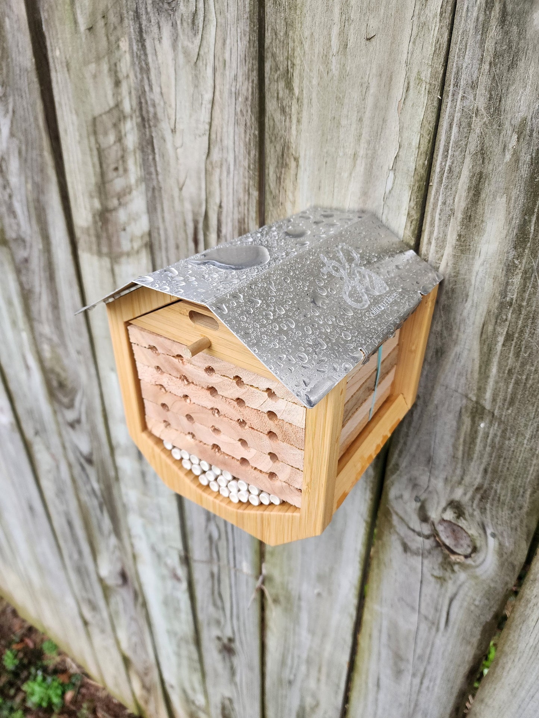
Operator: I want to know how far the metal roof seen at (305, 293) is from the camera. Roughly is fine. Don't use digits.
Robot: forty-six centimetres
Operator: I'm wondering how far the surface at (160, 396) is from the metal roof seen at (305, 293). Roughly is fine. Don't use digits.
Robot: seventeen centimetres
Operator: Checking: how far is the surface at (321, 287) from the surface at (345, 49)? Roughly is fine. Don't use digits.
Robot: twenty centimetres
